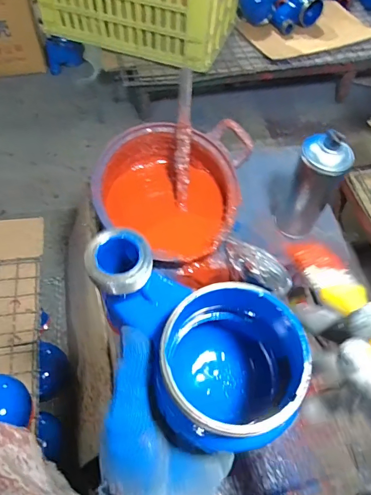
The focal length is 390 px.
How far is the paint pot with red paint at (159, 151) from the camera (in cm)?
57.9
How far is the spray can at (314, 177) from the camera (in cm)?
56.5
